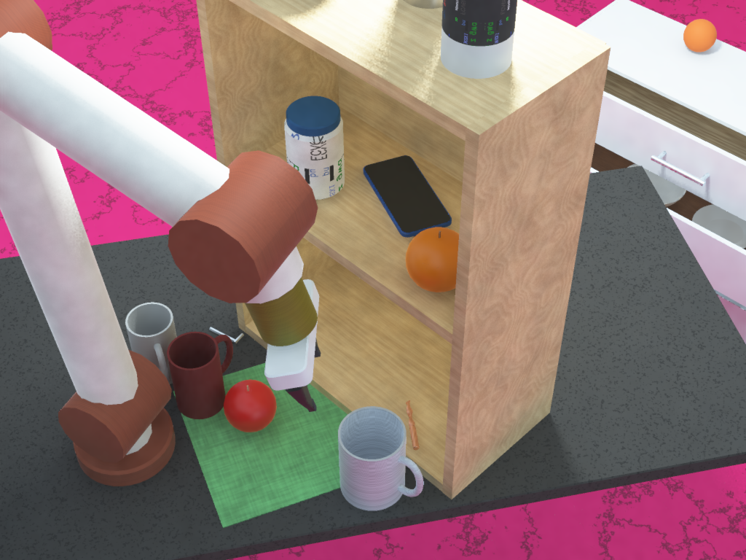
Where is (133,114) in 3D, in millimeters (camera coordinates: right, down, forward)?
(-241, -167, 1163)

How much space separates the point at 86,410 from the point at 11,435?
221mm

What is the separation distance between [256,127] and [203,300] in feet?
1.285

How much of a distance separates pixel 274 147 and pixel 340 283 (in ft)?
1.057

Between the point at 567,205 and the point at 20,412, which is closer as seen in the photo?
the point at 567,205

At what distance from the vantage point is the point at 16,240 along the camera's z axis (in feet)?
4.426

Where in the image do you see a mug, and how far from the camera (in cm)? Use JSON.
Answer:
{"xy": [202, 382], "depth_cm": 163.6}

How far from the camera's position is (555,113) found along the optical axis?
4.046ft

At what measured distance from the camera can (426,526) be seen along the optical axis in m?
2.441

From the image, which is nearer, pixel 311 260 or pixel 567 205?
pixel 567 205

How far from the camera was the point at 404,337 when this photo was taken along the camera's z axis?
178.1cm

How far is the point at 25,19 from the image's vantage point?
1.199 meters

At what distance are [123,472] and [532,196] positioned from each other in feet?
2.289

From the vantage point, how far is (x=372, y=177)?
155.9 cm

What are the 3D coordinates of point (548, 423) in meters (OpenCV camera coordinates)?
(0.256, 0.209, 1.686)

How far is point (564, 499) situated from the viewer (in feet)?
8.153

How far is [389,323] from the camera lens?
5.911 feet

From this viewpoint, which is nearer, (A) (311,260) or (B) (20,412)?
(B) (20,412)
